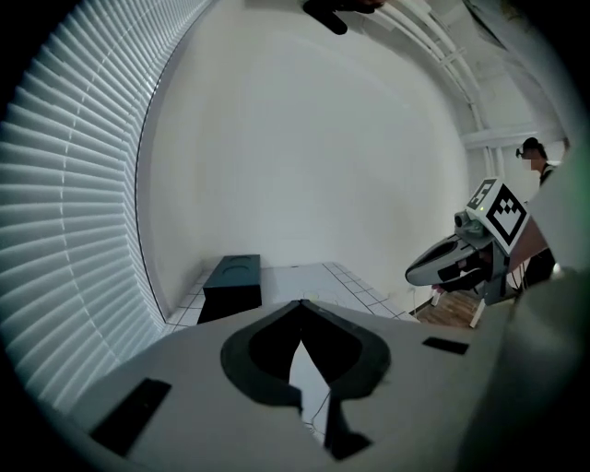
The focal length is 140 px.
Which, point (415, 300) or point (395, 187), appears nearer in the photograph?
point (395, 187)

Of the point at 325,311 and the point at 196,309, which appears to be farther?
the point at 196,309

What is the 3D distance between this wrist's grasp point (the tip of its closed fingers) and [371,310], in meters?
0.317

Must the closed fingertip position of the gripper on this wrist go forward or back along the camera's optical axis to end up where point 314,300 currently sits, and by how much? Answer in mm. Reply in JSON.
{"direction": "forward", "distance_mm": 265}

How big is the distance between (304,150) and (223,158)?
323 millimetres

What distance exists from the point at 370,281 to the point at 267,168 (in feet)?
2.549

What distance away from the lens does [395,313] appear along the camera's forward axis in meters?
0.286

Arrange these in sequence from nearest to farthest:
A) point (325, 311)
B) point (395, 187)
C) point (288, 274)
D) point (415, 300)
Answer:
point (325, 311), point (288, 274), point (395, 187), point (415, 300)

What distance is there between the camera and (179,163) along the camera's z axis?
13.31 inches

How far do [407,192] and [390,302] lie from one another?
2.272 feet

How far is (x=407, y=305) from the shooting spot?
0.891m

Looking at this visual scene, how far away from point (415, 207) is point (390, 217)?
0.832 ft

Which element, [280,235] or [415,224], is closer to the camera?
[280,235]

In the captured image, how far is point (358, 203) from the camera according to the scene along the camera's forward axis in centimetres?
61.5

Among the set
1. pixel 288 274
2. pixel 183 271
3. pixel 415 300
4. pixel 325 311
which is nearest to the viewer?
pixel 325 311

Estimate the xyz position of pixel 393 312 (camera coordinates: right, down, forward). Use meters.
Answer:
(0.253, 0.204, 0.291)

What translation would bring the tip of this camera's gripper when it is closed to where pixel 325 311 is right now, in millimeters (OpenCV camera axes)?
(12, -2, -25)

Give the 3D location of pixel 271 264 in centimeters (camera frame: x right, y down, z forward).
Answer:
(-10.4, 12.4, 57.8)

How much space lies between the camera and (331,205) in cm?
58.9

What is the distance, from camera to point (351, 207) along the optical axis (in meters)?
0.612

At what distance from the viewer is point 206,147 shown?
431 millimetres

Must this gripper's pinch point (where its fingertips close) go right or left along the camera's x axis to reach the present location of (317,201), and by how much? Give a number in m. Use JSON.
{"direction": "right", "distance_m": 0.084}

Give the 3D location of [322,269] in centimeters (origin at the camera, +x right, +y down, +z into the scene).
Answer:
(11.1, 14.7, 57.1)

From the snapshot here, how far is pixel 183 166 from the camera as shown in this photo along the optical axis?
1.198ft

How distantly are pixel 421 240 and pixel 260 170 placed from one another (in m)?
1.096

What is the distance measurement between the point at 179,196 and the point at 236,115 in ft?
1.270

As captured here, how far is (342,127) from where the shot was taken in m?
0.535
